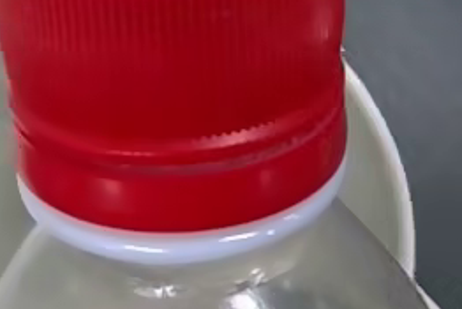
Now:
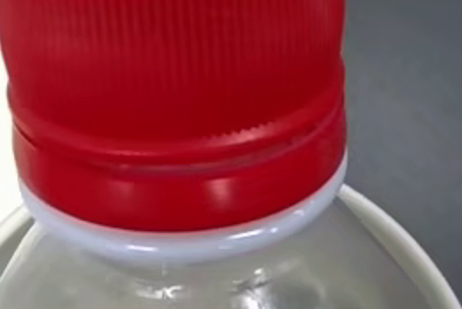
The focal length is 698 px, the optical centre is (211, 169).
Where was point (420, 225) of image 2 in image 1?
[412, 123]
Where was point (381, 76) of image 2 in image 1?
out of view
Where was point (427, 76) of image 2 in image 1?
out of view
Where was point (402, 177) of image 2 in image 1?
[398, 74]
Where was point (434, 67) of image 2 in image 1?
out of view
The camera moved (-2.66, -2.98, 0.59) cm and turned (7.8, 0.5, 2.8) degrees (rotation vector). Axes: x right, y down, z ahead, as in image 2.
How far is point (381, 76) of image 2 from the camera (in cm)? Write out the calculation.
Match in image 1: out of view, so can't triangulate
Depth by eye ≈ 130.0 cm
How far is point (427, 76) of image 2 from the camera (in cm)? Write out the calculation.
Match in image 1: out of view, so can't triangulate
Depth by eye ≈ 129.8 cm
